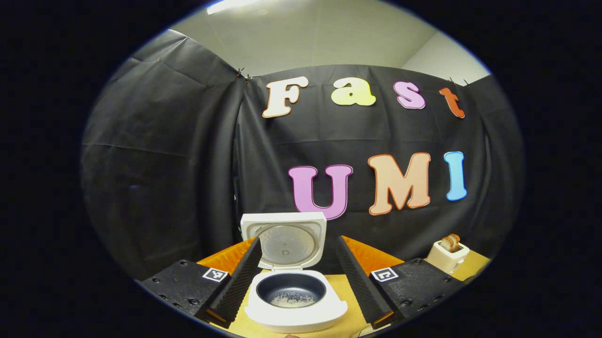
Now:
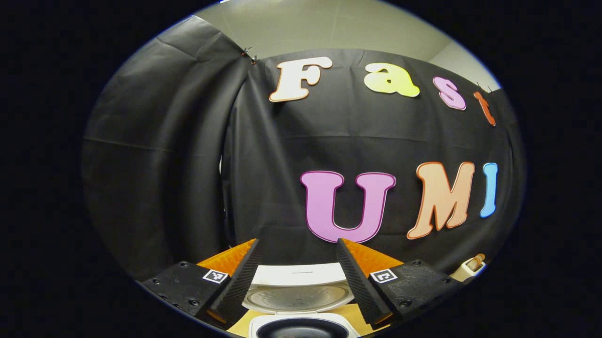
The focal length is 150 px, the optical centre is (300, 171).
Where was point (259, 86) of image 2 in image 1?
[254, 103]
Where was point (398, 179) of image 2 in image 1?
[355, 168]
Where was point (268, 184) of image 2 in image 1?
[266, 178]
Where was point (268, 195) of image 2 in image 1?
[266, 186]
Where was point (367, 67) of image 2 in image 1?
[335, 84]
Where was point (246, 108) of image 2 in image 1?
[246, 123]
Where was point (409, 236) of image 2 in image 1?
[371, 212]
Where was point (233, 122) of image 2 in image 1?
[238, 134]
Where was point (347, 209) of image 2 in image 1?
[322, 192]
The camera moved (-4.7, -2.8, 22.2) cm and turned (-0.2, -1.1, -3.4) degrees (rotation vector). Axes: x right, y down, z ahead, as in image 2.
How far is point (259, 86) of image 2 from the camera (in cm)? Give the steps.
Same point in image 1: (254, 103)
Lens distortion: too large to triangulate
Depth by eye ≈ 59.6 cm
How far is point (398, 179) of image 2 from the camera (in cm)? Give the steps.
Same point in image 1: (355, 168)
Lens distortion: too large to triangulate
Depth by eye ≈ 39.0 cm
